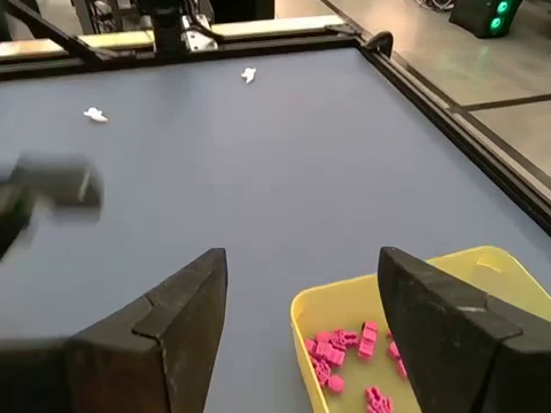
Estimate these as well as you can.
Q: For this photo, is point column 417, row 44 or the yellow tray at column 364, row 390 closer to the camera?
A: yellow tray at column 364, row 390
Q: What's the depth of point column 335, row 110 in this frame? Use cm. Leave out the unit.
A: 57.5
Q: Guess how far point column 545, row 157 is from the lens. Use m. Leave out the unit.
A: 1.846
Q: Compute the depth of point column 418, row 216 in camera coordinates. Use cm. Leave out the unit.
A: 42.1
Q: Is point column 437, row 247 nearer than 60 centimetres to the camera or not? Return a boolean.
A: True
